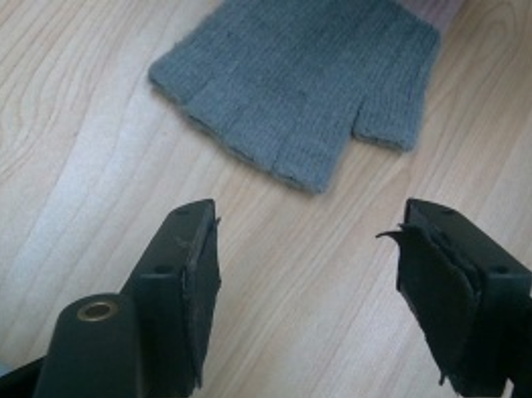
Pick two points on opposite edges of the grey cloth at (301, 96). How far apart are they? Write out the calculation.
True size ≈ 11.6 cm
Opposite edges: (169, 96), (423, 96)
Size in pixels = 423 - 169 = 254 px
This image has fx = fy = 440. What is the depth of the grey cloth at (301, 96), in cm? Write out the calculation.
Depth = focal length * true size / size in pixels = 440 * 11.6 / 254 = 20.1 cm
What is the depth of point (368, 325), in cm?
18.3
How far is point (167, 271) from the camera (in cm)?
8.1
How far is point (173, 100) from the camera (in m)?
0.195
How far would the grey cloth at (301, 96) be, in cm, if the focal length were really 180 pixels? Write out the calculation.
Depth = focal length * true size / size in pixels = 180 * 11.6 / 254 = 8.2 cm
